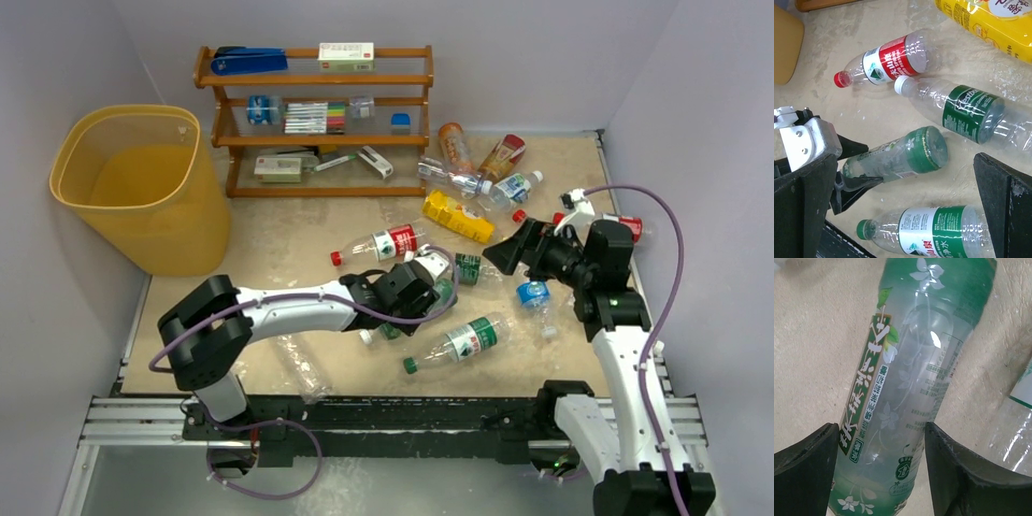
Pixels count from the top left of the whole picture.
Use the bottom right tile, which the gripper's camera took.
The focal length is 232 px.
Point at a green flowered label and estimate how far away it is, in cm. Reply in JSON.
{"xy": [909, 381], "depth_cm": 12.0}
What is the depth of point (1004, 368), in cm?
18.2
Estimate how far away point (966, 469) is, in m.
0.074
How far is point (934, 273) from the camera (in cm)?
10.9
